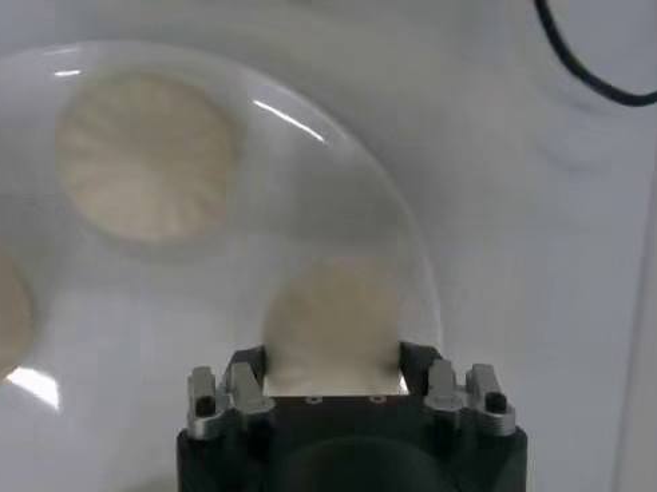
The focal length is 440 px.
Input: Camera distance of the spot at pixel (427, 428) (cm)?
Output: That's 14.9 centimeters.
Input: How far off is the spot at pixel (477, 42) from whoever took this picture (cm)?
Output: Somewhere near 29.3 centimeters.
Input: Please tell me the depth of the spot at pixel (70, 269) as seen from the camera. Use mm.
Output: Approximately 218 millimeters.
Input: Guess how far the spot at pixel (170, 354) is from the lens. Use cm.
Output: About 23.3 centimeters.
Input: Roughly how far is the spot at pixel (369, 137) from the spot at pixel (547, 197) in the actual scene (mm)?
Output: About 136 millimeters apart.
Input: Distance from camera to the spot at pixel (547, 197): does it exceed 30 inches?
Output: no
